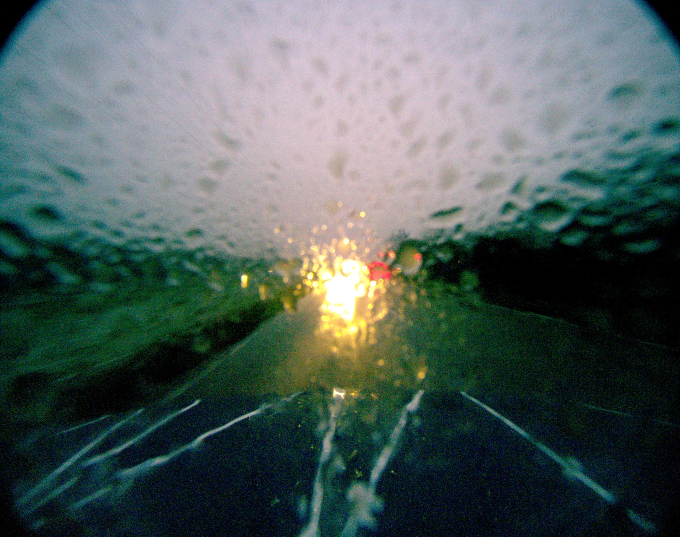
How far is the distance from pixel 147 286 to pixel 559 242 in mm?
91824

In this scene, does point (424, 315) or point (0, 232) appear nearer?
point (424, 315)

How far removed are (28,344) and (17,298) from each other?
4891 cm

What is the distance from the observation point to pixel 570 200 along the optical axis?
12616mm

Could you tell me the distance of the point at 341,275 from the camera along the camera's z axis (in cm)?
2568

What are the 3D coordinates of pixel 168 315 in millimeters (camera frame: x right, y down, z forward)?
(-20363, 5149, 28130)

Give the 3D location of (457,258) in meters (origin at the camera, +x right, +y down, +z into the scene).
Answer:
(10.93, -1.17, 22.48)

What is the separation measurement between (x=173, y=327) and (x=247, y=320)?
19.1m

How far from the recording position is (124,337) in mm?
18679

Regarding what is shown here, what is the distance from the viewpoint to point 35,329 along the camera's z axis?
22.2 metres

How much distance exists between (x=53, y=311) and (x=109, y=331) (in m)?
21.9

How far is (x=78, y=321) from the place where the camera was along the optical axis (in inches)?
1018

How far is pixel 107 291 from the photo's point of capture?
5825 centimetres

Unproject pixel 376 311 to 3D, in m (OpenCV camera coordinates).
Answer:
(1.33, 1.54, 9.04)

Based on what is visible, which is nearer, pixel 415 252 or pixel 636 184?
pixel 636 184

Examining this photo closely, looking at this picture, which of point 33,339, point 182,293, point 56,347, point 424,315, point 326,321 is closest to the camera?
point 326,321

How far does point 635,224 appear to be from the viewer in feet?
28.7

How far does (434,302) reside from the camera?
10.7 meters

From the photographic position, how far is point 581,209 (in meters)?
12.5

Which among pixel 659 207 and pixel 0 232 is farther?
pixel 0 232

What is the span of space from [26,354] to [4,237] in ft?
288

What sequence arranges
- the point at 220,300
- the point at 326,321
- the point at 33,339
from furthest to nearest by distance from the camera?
the point at 220,300 → the point at 33,339 → the point at 326,321

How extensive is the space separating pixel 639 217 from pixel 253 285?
77984 millimetres
